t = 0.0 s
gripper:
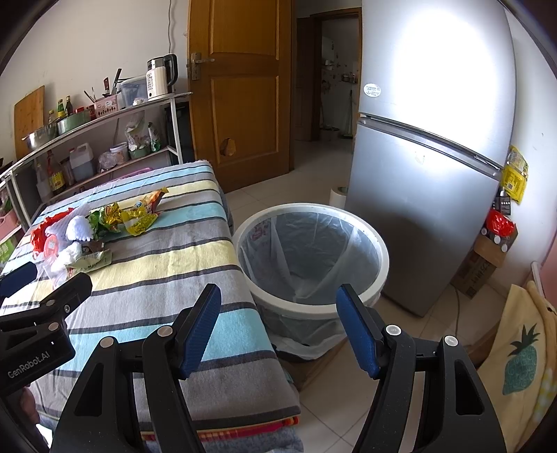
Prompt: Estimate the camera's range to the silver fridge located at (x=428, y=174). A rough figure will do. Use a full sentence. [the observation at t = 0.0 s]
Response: The photo places the silver fridge located at (x=428, y=174) at a depth of 457 mm.

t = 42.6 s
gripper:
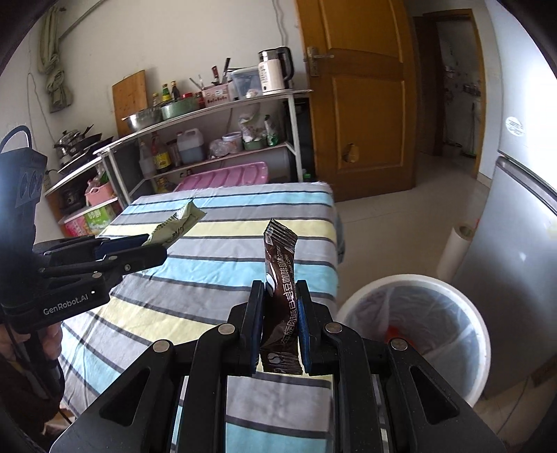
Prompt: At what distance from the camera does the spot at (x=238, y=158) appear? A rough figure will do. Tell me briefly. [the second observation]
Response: The depth of the spot at (x=238, y=158) is 1308 mm.

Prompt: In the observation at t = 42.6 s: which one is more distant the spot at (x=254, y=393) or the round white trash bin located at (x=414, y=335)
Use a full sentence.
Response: Checking the spot at (x=254, y=393) against the round white trash bin located at (x=414, y=335), the farther from the camera turns out to be the round white trash bin located at (x=414, y=335).

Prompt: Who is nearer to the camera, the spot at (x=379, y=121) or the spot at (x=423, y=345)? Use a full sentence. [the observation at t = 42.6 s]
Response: The spot at (x=379, y=121) and the spot at (x=423, y=345) differ in depth, and the closer of them is the spot at (x=423, y=345).

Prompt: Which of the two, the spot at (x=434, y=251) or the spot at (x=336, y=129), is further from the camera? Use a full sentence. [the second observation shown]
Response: Between the spot at (x=434, y=251) and the spot at (x=336, y=129), the more distant from the lens is the spot at (x=336, y=129).

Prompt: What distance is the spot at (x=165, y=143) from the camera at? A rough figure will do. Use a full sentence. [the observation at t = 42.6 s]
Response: In camera coordinates, the spot at (x=165, y=143) has a depth of 1197 mm.

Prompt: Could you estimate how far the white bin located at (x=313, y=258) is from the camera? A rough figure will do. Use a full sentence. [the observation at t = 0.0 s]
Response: In camera coordinates, the white bin located at (x=313, y=258) has a depth of 461 mm.

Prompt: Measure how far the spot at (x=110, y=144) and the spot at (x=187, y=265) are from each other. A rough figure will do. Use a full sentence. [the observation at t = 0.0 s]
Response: The distance from the spot at (x=110, y=144) to the spot at (x=187, y=265) is 1426 mm.

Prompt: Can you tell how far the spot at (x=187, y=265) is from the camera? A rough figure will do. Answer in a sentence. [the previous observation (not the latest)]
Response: The distance from the camera to the spot at (x=187, y=265) comes out to 221 mm.

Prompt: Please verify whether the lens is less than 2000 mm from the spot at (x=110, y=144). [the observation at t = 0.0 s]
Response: Yes

